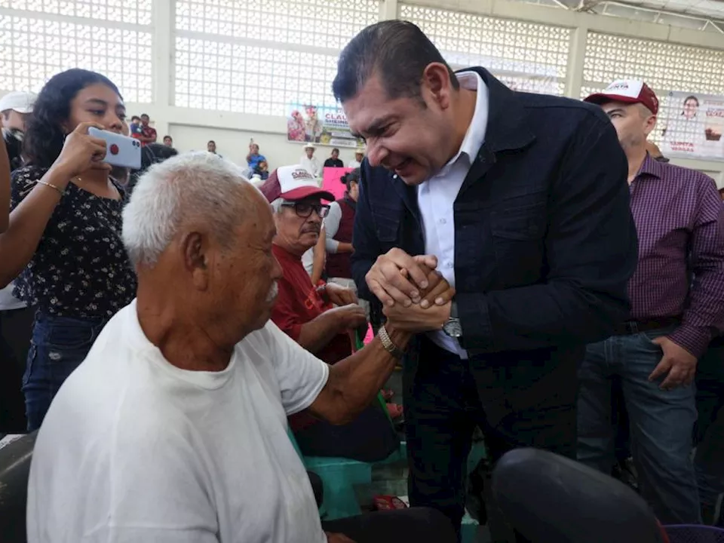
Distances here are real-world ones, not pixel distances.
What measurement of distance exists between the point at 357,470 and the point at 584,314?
4.83 feet

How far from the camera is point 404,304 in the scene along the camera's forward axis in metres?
1.34

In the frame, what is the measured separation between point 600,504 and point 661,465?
199cm

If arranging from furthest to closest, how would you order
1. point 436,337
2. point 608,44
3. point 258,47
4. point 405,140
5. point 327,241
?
point 608,44 > point 258,47 > point 327,241 > point 436,337 > point 405,140

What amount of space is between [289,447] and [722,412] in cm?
249

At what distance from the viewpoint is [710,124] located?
14412 mm

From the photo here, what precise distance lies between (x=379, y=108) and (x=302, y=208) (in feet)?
3.89

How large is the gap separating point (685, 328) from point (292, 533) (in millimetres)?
1937

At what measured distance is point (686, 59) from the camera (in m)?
14.4

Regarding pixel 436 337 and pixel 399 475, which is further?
pixel 399 475

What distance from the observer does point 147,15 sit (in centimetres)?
1068

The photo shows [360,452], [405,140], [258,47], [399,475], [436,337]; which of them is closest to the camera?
[405,140]

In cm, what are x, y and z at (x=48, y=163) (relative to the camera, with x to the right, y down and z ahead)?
(-120, -42, 184)

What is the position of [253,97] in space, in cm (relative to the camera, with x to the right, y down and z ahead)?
(-259, -411, 1164)

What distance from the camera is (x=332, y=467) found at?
2.26m

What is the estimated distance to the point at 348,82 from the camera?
4.31 feet

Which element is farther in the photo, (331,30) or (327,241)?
(331,30)

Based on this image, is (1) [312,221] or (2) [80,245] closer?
(2) [80,245]

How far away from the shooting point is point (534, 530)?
71 centimetres

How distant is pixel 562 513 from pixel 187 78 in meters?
12.3

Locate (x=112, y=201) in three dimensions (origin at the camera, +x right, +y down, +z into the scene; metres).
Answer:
(-0.95, -0.27, 1.85)

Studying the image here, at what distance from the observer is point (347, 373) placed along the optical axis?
1519 mm

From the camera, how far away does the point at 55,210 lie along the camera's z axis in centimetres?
165
